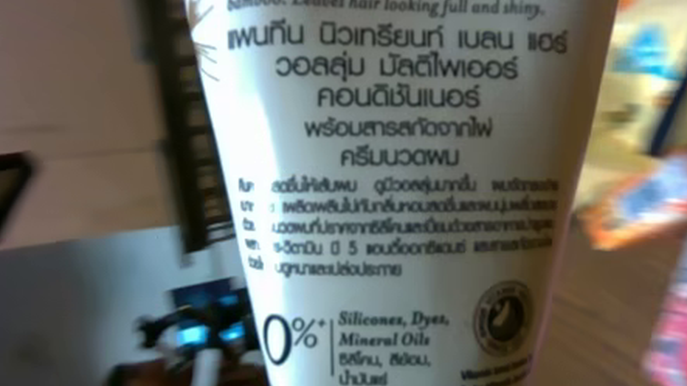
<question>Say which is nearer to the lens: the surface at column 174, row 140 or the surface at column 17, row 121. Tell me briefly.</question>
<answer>Looks like the surface at column 174, row 140.</answer>
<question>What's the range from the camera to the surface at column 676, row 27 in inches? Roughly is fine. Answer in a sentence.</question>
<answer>I'd say 8 in.</answer>
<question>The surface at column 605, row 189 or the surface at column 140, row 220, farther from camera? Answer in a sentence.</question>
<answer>I think the surface at column 140, row 220.</answer>
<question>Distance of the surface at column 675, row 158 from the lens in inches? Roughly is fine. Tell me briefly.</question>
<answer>Close to 8 in.</answer>
